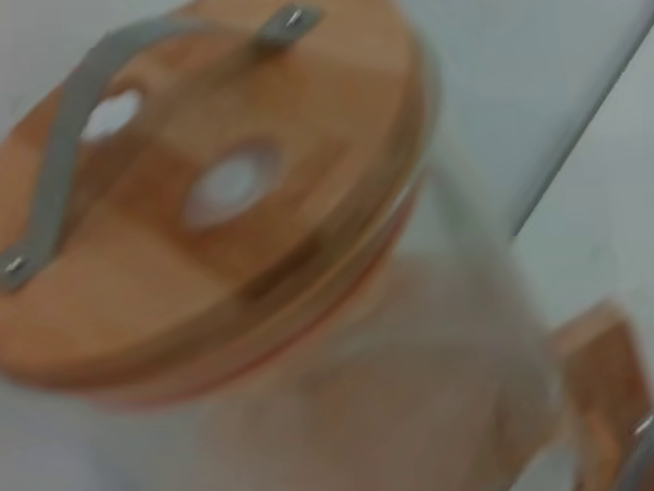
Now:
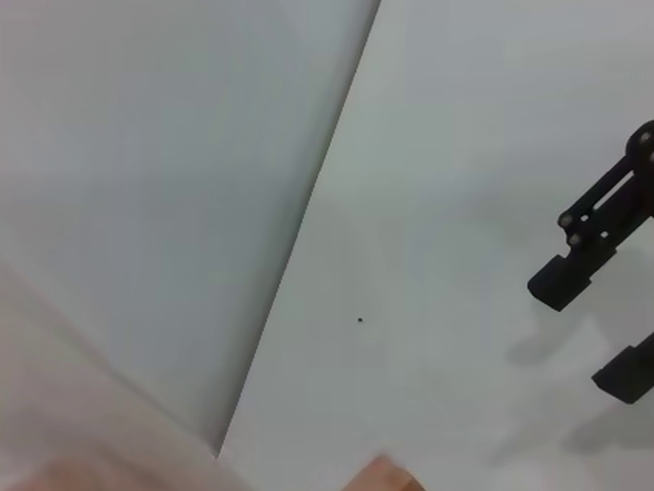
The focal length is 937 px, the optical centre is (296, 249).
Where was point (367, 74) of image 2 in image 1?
[650, 49]
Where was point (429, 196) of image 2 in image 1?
out of view
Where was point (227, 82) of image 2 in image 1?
[530, 32]
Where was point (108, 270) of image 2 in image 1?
hidden
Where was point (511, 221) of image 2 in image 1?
out of view
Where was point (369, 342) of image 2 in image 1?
[602, 263]
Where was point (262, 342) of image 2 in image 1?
[510, 248]
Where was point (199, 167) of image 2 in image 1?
[493, 96]
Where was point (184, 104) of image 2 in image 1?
[493, 43]
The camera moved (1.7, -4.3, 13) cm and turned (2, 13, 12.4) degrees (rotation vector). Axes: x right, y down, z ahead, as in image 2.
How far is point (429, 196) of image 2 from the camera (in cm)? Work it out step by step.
Same point in image 1: out of view, so can't triangulate
Depth ≈ 51.9 cm
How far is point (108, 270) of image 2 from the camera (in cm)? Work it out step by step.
Same point in image 1: hidden, so can't triangulate
Depth ≈ 42.3 cm
